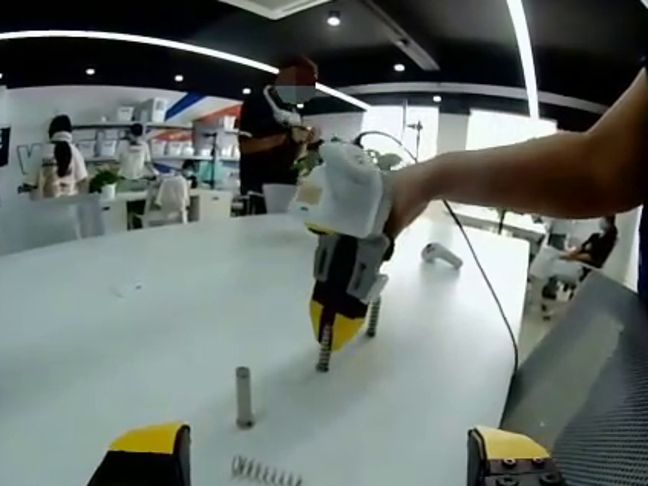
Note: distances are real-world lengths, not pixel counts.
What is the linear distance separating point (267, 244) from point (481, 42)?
4081 mm

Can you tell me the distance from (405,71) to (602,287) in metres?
5.31

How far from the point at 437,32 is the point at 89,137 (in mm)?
4907

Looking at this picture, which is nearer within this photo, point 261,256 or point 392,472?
point 392,472

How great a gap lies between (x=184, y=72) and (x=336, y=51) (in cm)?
242.9

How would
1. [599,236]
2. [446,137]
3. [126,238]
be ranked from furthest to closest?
1. [446,137]
2. [599,236]
3. [126,238]

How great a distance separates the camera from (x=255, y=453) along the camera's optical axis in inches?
8.49

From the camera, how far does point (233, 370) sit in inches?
12.91

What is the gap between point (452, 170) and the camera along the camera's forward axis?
0.32 meters

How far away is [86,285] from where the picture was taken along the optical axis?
0.51 metres

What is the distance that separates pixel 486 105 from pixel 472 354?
5413 mm

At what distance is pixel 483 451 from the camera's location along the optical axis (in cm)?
7.5

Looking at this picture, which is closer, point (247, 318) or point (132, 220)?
point (247, 318)

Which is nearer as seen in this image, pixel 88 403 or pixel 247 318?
pixel 88 403

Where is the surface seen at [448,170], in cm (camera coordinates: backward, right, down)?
(-32.0, 12.9, -7.9)

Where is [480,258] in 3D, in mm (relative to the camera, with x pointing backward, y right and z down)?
(-1026, 536, 43)

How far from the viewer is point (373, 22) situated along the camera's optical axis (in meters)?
3.31

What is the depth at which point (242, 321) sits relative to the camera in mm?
447

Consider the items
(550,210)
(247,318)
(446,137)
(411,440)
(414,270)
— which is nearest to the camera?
(411,440)

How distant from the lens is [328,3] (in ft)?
9.70

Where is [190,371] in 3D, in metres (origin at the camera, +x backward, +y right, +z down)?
(-0.314, -0.148, 0.137)

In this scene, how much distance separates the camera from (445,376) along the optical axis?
0.34 m

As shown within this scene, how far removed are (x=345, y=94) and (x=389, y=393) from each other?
6.14m
